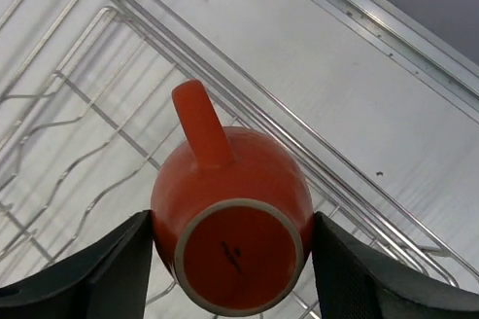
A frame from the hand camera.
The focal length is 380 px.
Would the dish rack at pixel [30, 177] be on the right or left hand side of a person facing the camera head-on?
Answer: Right.
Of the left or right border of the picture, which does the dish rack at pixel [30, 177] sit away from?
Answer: Right.
